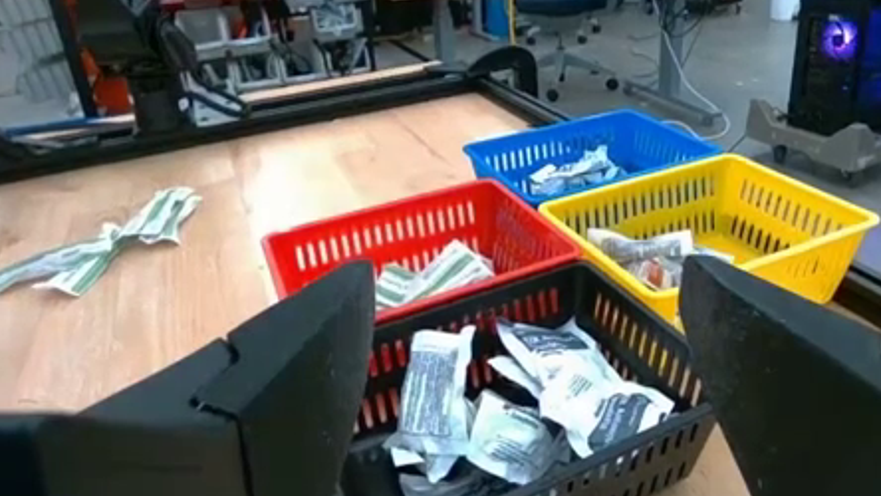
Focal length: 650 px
I need to line up with the red tray at pixel (401, 231). How far sideways? I need it in centimetres. Reply in plain English.
My estimate is 4.9 centimetres to the left.

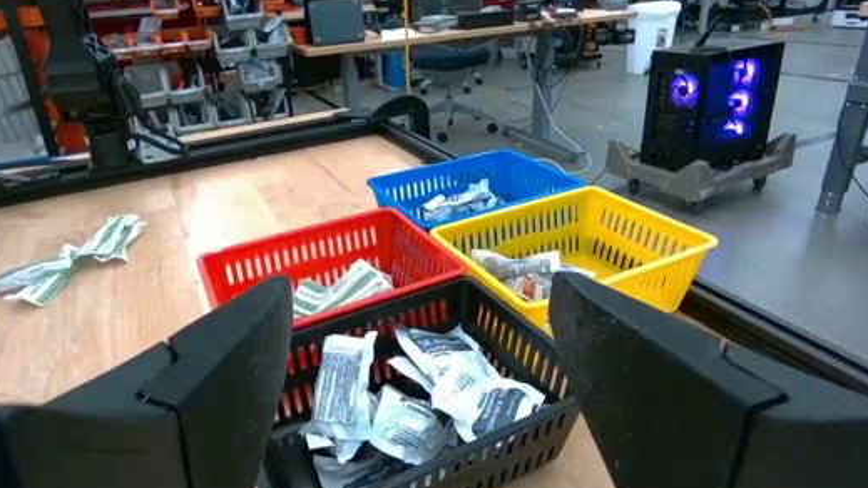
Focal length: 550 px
I need to line up with the red tray at pixel (315, 251). How far sideways? I need it in centimetres. Reply in plain English.
My estimate is 4.9 centimetres to the left.

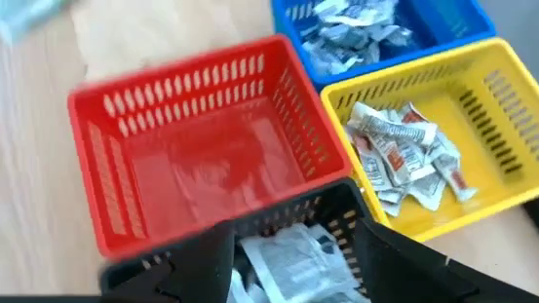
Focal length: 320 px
I need to line up with the red tray at pixel (208, 141). How far sideways? I need it in centimetres. Reply in plain English.
My estimate is 5.4 centimetres to the left.

